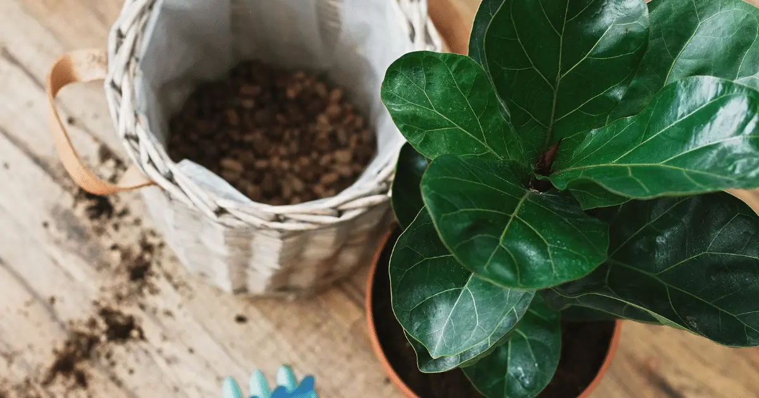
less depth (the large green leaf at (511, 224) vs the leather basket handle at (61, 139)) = the large green leaf
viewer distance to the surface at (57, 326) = 945 millimetres
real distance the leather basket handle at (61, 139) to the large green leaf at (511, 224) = 393 millimetres
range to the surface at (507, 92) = 630 millimetres
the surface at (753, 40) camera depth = 623 millimetres
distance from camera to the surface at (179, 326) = 954 millimetres
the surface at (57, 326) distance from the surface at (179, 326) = 115 millimetres
